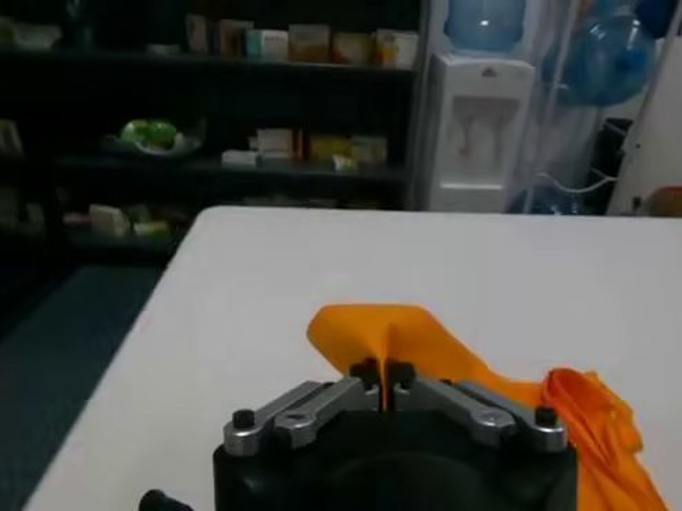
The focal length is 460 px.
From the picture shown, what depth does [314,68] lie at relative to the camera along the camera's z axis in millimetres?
1572

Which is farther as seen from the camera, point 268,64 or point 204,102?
point 204,102

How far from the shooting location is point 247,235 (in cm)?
59.9

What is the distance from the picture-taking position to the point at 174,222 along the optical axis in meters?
1.951

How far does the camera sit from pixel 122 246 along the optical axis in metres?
1.885

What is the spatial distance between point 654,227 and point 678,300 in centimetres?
19.8

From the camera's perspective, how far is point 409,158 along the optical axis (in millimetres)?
1781

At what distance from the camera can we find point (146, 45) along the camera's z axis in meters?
1.751

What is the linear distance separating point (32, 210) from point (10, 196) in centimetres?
10.6

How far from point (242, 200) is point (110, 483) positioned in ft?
5.720

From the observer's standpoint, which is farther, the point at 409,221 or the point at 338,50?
the point at 338,50

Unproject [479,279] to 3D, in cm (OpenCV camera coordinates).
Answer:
(15.9, 2.8, 52.0)

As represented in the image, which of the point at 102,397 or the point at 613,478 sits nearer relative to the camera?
the point at 613,478

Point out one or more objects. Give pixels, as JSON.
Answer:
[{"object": "cloth", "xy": [389, 340]}]

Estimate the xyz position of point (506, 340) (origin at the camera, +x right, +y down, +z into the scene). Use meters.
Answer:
(0.158, 0.081, 0.431)

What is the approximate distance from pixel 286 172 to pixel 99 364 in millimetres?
911

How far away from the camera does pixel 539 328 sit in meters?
0.448

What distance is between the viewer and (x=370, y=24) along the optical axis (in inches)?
68.47
